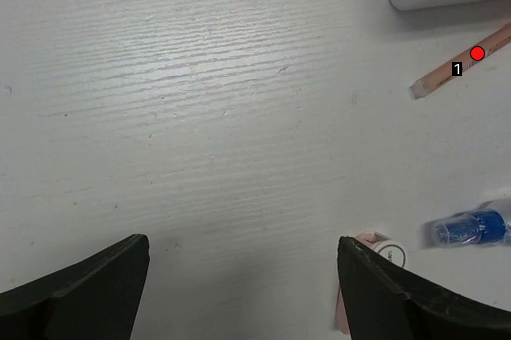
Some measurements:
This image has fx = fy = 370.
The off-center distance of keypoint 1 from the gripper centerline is 15 cm to the right.
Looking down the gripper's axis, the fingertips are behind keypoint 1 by 14 cm.
